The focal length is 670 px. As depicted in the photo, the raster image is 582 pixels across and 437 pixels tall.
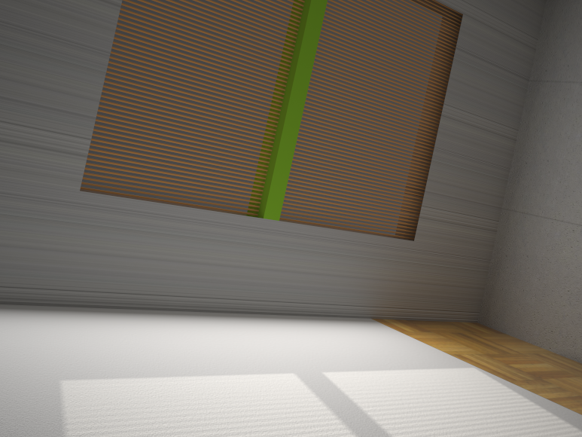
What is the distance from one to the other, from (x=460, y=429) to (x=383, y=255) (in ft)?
7.25

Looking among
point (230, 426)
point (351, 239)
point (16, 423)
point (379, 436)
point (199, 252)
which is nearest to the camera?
point (16, 423)

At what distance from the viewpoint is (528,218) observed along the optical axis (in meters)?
5.88

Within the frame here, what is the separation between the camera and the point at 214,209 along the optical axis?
4.44 metres

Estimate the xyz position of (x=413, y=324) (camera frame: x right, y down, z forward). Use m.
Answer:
(1.01, 0.87, 5.51)

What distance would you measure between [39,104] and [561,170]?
13.9 feet

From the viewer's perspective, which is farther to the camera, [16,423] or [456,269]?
[456,269]

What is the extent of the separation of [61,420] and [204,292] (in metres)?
1.98

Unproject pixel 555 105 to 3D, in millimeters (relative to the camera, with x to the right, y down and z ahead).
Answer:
(2368, -1004, 5786)

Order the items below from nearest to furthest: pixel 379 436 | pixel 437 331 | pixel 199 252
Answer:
pixel 379 436
pixel 199 252
pixel 437 331

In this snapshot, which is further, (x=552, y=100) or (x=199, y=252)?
(x=552, y=100)

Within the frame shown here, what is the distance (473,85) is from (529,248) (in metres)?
1.53

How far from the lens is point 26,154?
3630 millimetres

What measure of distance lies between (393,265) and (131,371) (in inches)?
110

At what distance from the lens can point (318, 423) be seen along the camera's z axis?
2955mm

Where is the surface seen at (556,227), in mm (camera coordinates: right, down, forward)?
(2296, 77, 5656)

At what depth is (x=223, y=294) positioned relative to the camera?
452cm

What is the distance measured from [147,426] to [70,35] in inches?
85.2

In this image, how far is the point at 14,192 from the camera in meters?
3.64

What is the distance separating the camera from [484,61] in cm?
562

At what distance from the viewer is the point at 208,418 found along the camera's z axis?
9.07 ft

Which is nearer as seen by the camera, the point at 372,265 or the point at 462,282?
the point at 372,265

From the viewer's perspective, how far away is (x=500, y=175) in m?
6.03
